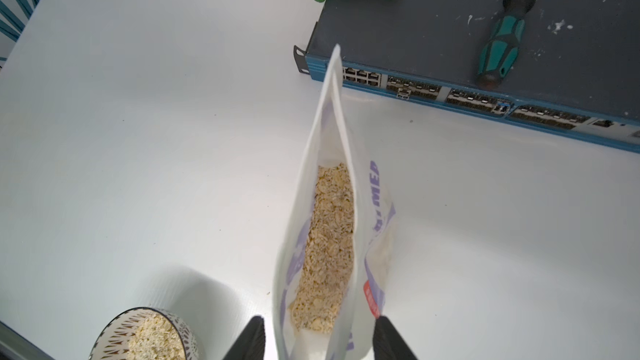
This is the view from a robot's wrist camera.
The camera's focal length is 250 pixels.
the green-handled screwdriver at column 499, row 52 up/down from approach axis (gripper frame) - 0.09 m up.
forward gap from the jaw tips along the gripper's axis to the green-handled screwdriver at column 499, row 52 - 0.19 m.
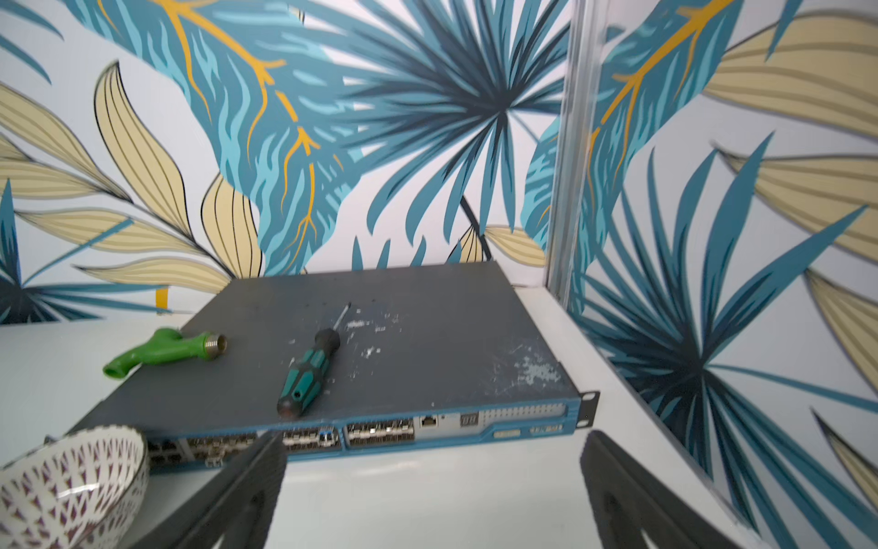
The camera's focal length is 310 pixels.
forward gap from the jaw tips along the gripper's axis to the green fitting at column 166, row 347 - 0.19 m.
